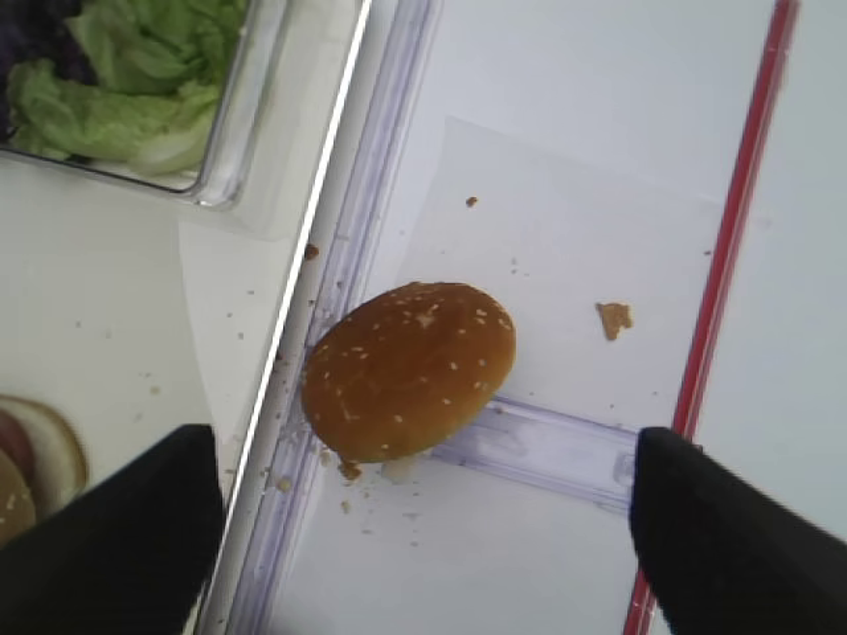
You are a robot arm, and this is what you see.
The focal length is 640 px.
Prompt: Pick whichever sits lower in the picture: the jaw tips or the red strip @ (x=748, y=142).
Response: The jaw tips are lower in the picture.

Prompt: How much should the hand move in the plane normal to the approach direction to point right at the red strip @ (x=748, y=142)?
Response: Move 150 millimetres right and 30 millimetres up to align with the red strip @ (x=748, y=142).

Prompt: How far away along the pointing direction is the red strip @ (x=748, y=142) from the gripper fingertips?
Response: About 208 millimetres along the axis.

